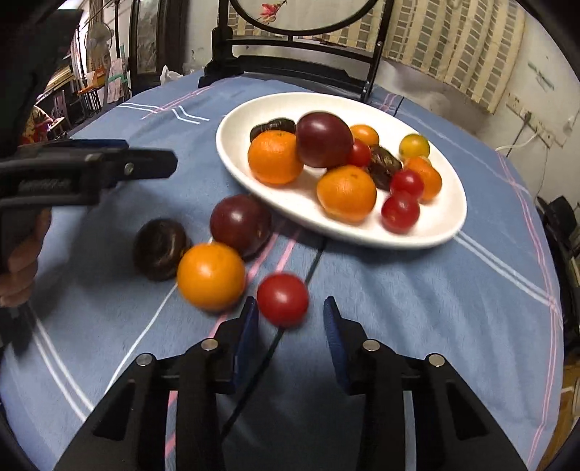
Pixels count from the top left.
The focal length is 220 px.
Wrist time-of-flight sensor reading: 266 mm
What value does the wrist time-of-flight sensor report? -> 266 mm
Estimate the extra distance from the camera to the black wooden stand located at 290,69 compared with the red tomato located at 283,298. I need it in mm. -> approx. 232 mm
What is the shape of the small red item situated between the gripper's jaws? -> Round, roughly spherical
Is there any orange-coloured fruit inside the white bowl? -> Yes, the white bowl contains orange-coloured fruit.
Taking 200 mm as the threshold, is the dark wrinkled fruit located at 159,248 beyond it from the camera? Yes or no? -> no
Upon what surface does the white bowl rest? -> A blue cloth with stripes
